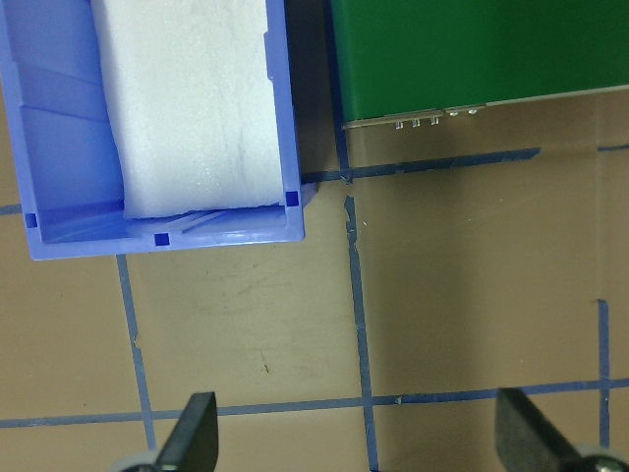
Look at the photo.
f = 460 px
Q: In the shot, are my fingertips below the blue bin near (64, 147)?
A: Yes.
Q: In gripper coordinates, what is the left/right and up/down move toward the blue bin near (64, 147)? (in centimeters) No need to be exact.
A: It's 21 centimeters left and 11 centimeters up.
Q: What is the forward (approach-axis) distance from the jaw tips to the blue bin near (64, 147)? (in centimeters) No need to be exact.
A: Looks like 21 centimeters.
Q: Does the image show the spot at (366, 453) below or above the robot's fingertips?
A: The spot at (366, 453) appears below the robot's fingertips in the image.
